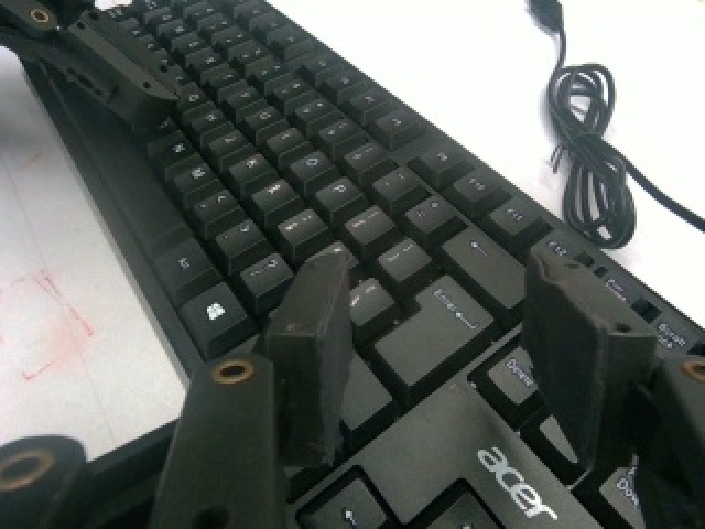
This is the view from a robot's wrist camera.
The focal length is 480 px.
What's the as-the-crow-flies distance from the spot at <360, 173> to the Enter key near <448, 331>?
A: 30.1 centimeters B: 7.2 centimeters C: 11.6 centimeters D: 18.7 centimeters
B
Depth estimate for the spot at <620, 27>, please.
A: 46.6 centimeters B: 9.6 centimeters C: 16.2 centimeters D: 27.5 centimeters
D
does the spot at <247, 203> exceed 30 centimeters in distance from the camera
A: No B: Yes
A
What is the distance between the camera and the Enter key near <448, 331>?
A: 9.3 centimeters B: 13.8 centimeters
B
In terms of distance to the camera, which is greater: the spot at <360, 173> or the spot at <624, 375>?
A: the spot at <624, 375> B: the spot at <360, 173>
B
